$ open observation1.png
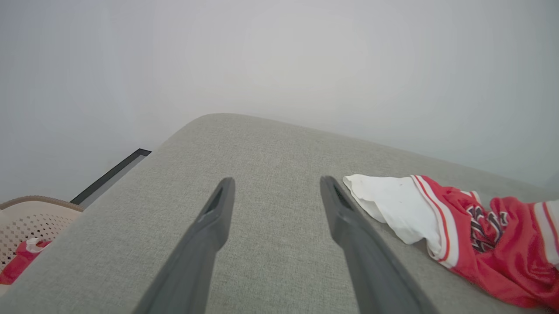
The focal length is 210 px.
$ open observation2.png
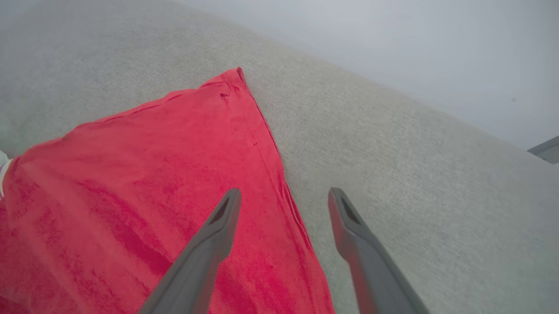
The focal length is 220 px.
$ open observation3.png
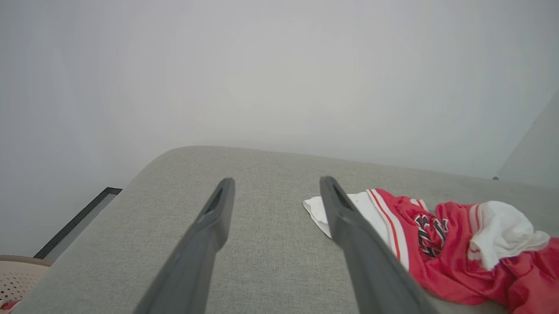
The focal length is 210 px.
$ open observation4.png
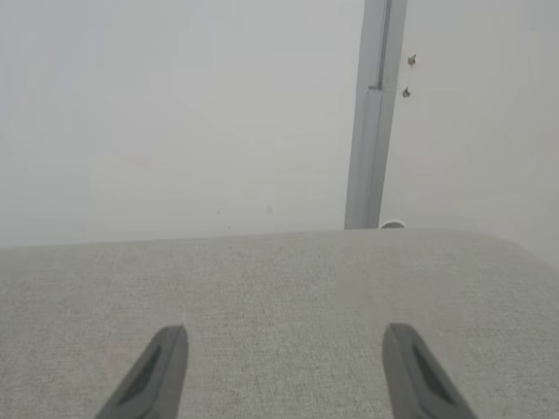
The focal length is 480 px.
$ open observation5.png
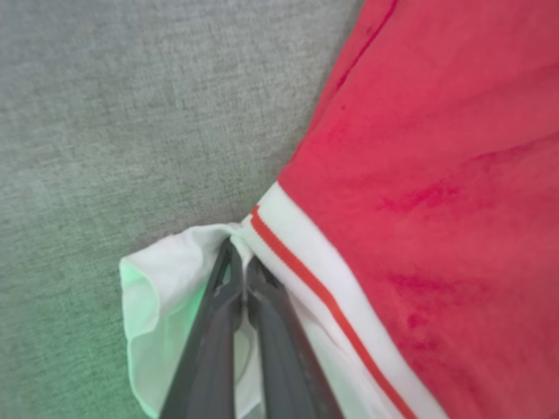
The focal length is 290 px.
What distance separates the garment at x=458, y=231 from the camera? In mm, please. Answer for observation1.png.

about 231 millimeters

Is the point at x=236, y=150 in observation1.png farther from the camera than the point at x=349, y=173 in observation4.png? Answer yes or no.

no

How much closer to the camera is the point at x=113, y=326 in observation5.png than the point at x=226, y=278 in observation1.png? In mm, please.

109 millimeters

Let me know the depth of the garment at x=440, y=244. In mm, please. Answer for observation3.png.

about 251 millimeters

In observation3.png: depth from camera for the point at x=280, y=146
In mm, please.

about 641 millimeters

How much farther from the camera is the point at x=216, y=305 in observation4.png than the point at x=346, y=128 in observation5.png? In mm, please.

221 millimeters

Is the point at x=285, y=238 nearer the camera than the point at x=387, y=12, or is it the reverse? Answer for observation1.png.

the point at x=285, y=238

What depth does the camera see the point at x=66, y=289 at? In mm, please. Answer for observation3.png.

about 221 millimeters

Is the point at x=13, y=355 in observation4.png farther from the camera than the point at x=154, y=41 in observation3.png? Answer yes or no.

no

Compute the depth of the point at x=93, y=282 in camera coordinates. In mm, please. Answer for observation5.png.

about 89 millimeters

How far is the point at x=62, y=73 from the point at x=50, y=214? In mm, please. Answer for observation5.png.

about 46 millimeters

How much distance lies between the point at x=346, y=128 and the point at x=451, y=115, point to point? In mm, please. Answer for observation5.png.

about 44 millimeters

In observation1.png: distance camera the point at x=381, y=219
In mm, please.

about 265 millimeters

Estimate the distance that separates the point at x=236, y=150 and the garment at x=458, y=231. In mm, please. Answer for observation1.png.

about 317 millimeters

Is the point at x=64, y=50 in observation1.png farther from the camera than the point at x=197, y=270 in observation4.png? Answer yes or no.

yes

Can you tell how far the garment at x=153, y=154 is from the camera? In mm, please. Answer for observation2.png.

about 232 millimeters

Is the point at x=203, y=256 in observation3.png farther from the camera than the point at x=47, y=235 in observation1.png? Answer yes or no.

no

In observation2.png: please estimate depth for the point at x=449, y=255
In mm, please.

about 195 millimeters

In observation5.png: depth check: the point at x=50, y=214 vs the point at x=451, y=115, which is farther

the point at x=451, y=115

